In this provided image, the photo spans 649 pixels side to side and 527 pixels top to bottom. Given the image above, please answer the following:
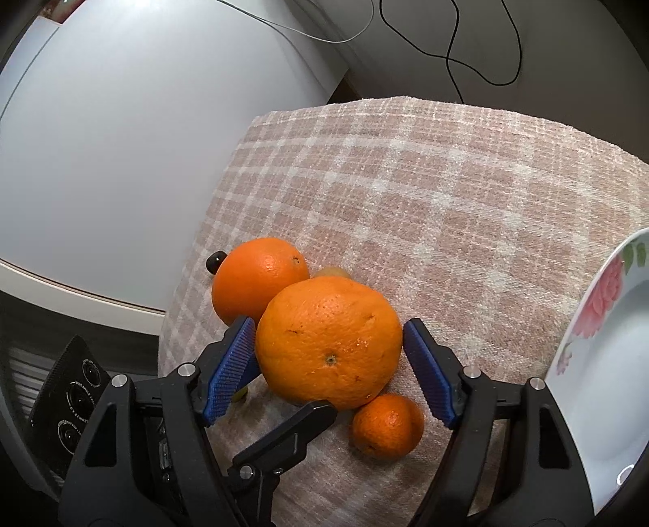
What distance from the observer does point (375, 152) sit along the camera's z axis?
18.8 cm

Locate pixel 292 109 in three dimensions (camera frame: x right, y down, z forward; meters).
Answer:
(-0.064, -0.275, 0.409)

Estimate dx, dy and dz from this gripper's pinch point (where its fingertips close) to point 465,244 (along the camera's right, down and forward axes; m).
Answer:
(0.082, -0.043, 0.003)

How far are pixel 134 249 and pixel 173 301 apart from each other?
0.098 metres

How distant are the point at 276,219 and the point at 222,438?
0.229 metres

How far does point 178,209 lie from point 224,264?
0.746 ft

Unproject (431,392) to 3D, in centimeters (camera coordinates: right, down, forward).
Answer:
(3.9, 5.1, 7.7)

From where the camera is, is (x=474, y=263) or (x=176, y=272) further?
(x=176, y=272)

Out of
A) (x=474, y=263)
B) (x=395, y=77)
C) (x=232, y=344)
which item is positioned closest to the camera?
(x=232, y=344)

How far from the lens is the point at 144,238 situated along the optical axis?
0.291 m

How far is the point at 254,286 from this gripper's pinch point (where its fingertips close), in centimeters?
5.3

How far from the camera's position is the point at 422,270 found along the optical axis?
0.144 m

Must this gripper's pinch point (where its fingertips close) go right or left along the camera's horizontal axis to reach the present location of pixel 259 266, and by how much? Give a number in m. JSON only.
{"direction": "left", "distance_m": 0.042}

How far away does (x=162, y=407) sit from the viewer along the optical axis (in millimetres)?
57

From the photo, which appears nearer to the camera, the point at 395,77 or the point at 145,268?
the point at 145,268

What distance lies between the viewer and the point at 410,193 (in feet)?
0.531

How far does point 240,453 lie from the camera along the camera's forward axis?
0.079 metres

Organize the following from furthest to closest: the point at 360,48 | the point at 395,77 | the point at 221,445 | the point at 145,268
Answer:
the point at 395,77, the point at 360,48, the point at 145,268, the point at 221,445

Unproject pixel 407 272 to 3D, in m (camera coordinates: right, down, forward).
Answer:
(0.050, 0.010, 0.148)

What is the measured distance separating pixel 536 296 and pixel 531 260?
2.0 centimetres

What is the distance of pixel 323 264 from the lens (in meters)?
0.186

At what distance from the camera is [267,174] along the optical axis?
26.0 centimetres

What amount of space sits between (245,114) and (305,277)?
32.8cm

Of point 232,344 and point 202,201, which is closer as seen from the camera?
point 232,344

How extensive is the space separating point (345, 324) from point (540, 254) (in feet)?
0.387

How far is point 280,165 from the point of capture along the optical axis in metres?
0.251

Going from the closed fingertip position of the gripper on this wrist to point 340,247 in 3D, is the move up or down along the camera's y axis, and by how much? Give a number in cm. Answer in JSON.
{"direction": "up", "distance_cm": 4.3}
